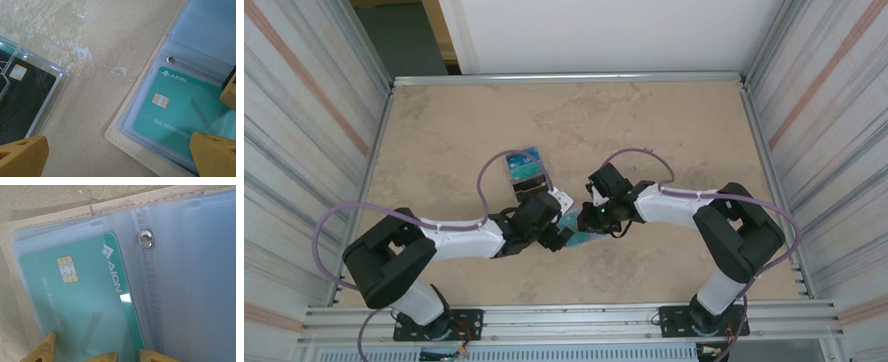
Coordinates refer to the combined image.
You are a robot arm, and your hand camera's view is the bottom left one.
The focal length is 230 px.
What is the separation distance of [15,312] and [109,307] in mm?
85

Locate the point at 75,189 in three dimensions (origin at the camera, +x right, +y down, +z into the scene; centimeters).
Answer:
(-1.7, -3.5, 9.8)

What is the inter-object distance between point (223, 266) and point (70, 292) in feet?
0.209

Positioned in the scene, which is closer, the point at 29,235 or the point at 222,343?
the point at 222,343

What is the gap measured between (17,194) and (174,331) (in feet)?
0.329

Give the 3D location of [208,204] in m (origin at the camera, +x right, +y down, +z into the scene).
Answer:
(0.027, -0.021, 0.070)

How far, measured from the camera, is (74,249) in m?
0.096

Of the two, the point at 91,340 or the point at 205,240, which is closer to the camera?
the point at 205,240

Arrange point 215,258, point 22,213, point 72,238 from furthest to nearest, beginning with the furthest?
point 22,213
point 72,238
point 215,258

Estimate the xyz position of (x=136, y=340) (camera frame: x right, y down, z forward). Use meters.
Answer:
(0.007, 0.027, 0.095)

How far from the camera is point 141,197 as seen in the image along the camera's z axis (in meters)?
0.082

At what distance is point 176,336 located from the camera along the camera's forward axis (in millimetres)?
89

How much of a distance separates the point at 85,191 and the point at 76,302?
0.047 metres

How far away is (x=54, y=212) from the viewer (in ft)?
0.355

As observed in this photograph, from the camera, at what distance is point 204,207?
7.0 cm

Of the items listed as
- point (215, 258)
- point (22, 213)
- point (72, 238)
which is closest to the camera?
point (215, 258)

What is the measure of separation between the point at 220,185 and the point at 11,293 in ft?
0.431

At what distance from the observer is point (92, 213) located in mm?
96

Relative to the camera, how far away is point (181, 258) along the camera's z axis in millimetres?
79

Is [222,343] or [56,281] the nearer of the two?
[222,343]

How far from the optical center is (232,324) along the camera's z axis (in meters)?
0.075

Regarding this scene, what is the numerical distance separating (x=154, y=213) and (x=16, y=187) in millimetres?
77

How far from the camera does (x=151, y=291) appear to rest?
8.9 centimetres
